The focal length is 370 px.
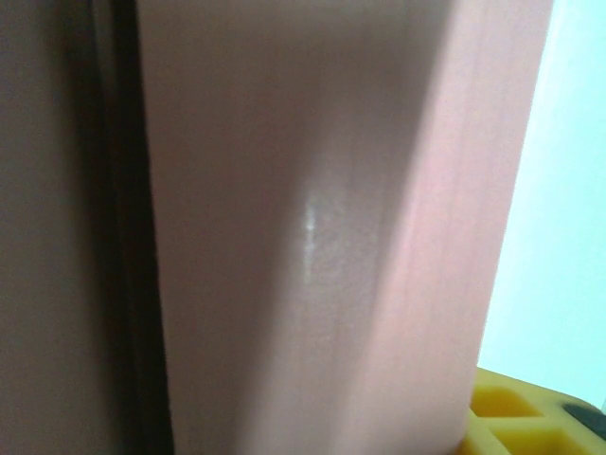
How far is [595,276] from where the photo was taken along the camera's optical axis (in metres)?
0.158

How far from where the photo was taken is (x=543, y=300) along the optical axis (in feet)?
0.524

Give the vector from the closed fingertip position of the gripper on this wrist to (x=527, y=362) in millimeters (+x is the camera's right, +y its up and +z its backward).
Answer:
(102, -27, -74)

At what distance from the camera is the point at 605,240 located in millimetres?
154

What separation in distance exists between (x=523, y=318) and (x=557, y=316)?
0.59 inches

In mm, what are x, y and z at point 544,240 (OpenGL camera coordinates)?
(102, -5, -153)

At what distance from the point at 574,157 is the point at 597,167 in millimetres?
11

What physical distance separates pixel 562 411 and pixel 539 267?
0.364 ft

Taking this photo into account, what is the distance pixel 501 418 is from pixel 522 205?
113 mm

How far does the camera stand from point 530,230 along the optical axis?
0.498ft

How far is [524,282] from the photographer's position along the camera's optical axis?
15.8 cm

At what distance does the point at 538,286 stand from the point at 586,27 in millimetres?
101

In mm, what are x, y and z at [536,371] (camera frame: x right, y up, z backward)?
(108, -66, -168)

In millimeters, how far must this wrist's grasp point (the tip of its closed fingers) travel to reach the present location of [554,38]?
145

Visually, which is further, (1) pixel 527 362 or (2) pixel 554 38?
(1) pixel 527 362

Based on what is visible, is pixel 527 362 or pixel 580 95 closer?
pixel 580 95

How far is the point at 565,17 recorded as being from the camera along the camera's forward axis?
134mm

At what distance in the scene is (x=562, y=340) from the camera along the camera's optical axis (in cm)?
16.5

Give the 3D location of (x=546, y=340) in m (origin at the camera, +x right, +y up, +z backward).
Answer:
(0.111, -0.051, -0.165)

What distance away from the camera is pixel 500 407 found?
2.78 inches

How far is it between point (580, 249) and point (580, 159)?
0.124 ft

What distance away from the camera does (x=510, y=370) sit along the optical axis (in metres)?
0.168

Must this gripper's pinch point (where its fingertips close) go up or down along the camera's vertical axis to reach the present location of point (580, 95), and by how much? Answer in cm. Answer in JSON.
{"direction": "up", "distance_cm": 8.5}
